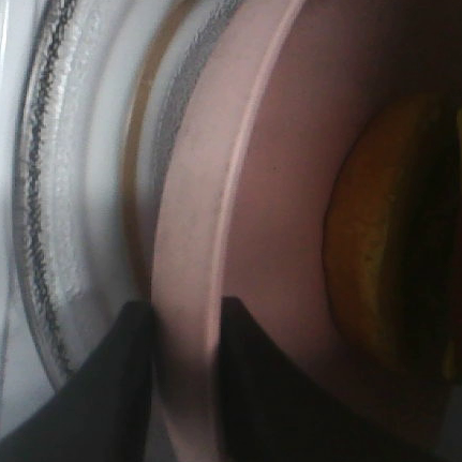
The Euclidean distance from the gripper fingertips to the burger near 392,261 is 8.4 centimetres.
